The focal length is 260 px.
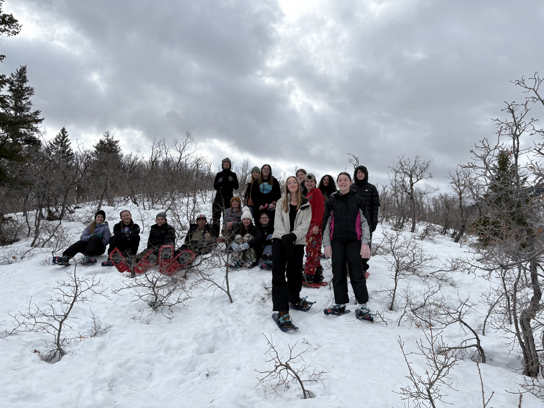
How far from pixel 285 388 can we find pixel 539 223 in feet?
8.81

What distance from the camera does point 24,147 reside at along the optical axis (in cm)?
1356

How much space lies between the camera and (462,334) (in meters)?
3.39

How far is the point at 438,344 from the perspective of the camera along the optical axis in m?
2.80

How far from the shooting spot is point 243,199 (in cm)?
711

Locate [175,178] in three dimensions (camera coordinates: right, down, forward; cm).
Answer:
(-534, -140, 1429)

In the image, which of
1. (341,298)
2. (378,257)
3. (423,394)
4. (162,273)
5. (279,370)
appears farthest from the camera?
(378,257)

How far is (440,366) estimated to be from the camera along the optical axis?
2.53m

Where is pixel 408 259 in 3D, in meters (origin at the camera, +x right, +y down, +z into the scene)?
(3.42, 1.38, 6.49)

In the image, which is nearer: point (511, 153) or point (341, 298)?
point (511, 153)

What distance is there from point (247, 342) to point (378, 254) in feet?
16.1

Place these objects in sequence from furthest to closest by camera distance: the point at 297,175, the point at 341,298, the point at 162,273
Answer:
the point at 297,175 > the point at 162,273 > the point at 341,298

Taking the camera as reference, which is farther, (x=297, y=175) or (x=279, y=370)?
(x=297, y=175)

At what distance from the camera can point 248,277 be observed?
4941mm

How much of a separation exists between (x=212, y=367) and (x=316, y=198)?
2769 mm

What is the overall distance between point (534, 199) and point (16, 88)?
104 feet

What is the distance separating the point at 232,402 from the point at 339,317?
180 centimetres

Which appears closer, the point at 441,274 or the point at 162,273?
the point at 162,273

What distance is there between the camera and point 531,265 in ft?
8.61

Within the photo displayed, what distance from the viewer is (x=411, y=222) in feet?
64.1

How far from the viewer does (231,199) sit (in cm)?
595

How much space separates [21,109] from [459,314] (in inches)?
1132

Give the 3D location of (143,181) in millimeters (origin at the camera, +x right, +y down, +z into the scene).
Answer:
(-7613, -1308, 15328)
